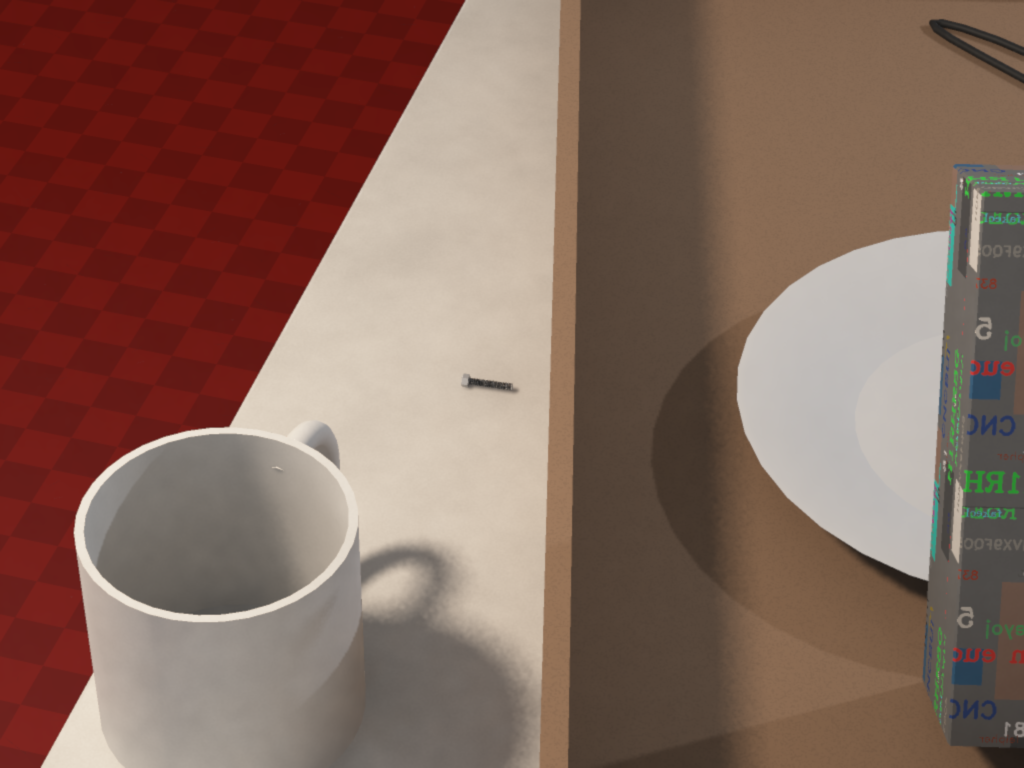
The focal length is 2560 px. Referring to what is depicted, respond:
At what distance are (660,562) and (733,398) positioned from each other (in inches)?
3.83

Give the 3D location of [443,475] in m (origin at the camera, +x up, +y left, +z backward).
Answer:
(-0.035, 0.026, -0.969)

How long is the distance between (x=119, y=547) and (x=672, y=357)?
259mm

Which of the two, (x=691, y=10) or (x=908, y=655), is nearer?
(x=908, y=655)

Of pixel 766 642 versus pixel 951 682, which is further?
pixel 766 642

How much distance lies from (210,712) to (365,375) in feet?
0.745

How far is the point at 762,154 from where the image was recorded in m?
1.126

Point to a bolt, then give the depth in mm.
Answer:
(484, 383), 1006 mm

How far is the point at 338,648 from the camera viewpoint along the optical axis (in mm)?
831

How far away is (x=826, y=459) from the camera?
958 millimetres

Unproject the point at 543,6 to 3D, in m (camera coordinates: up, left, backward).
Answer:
(0.180, -0.015, -1.223)

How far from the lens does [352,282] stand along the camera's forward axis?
1.059m

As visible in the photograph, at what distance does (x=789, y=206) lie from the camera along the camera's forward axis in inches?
43.18

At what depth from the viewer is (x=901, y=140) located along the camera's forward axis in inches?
44.69

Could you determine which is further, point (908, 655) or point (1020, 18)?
point (1020, 18)

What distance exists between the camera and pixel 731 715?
874mm

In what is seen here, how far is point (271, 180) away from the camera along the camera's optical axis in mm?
2294

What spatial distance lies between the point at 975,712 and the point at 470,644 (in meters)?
0.182
